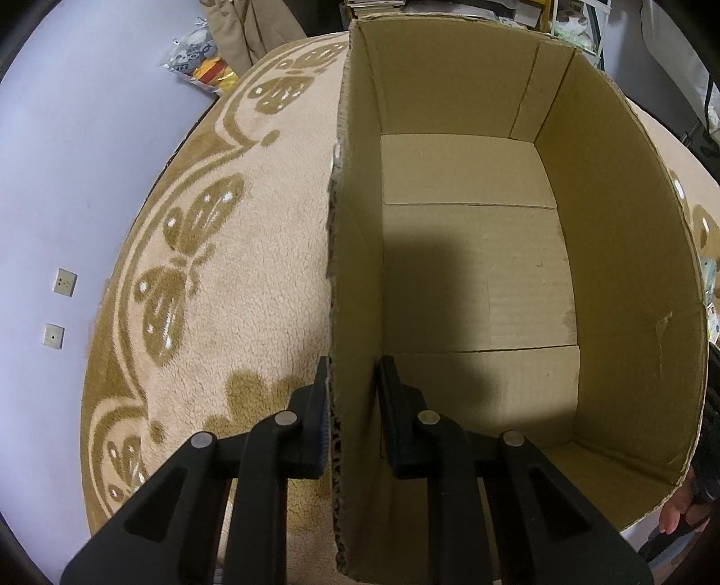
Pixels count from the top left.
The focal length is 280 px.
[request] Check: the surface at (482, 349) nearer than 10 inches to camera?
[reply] Yep.
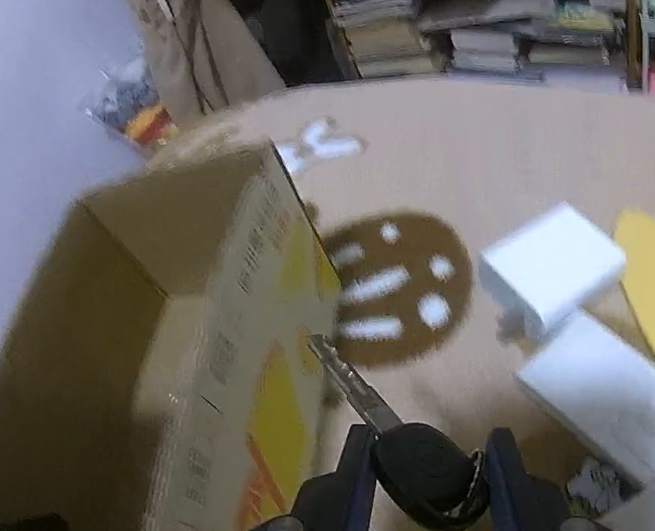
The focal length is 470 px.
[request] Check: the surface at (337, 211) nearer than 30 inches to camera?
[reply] Yep.
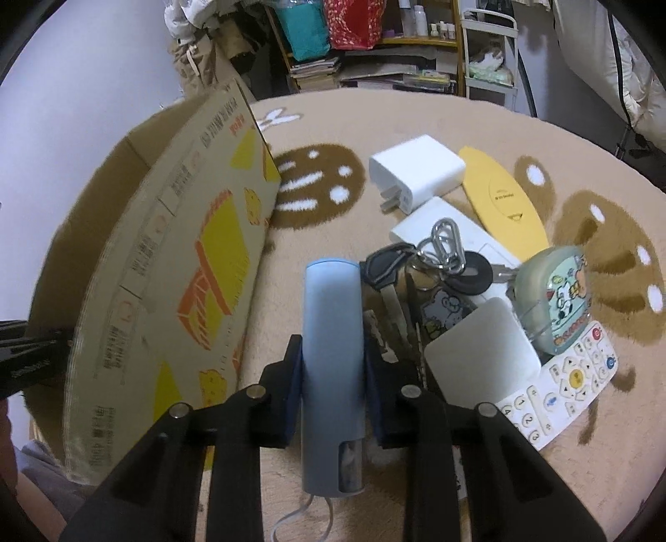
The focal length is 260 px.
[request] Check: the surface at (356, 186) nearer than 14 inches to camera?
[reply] Yep.
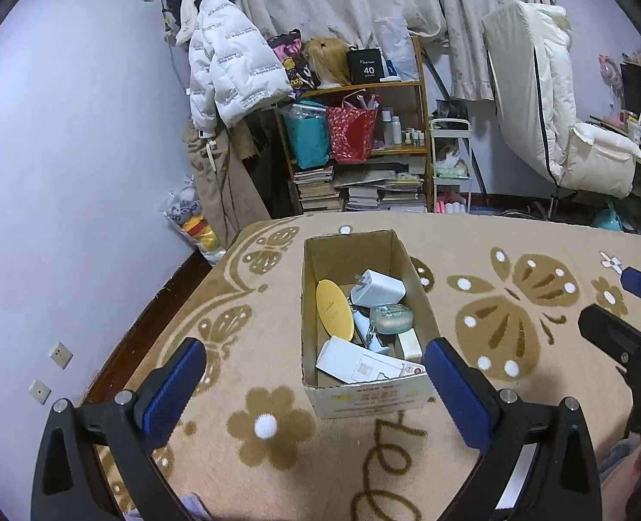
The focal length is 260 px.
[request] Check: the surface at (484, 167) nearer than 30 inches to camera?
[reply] Nope.
